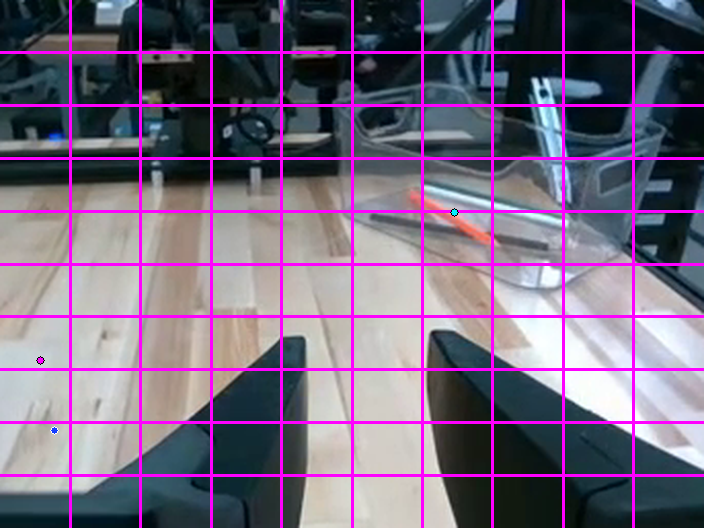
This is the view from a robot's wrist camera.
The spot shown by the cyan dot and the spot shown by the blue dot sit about 345 millimetres from each other.
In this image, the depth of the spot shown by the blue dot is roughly 348 millimetres.
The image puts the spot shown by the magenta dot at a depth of 405 millimetres.
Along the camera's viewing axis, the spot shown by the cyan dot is 553 millimetres out.
